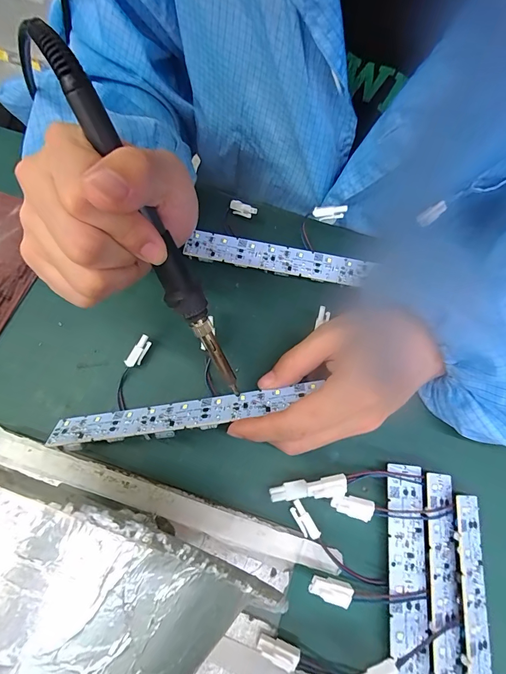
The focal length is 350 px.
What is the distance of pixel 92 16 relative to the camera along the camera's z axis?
0.930ft

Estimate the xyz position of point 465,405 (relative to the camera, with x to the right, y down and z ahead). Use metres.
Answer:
(0.137, 0.044, 0.227)

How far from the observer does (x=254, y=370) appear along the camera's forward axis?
274mm

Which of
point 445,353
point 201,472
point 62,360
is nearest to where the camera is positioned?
point 445,353

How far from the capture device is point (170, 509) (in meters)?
0.24

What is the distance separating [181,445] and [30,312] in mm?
165

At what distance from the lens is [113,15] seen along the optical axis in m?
0.27

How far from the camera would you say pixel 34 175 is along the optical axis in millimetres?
162

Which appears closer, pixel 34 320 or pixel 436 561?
pixel 436 561

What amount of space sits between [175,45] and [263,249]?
0.20 m

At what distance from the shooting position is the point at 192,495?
242 millimetres

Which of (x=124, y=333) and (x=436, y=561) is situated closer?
(x=436, y=561)

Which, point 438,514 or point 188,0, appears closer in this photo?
point 438,514

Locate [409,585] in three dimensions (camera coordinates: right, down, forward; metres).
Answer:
(0.097, 0.154, 0.220)

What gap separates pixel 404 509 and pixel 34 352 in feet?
0.97

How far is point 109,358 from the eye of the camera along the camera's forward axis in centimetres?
27.5

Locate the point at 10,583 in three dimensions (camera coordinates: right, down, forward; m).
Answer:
(-0.074, 0.075, 0.108)

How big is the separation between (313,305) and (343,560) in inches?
7.05

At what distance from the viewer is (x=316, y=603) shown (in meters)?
0.22

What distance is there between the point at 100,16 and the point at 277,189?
0.19 meters

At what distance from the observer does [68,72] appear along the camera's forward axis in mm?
144

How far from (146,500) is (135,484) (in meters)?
0.01

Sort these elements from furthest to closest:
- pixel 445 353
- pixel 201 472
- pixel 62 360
pixel 62 360
pixel 201 472
pixel 445 353
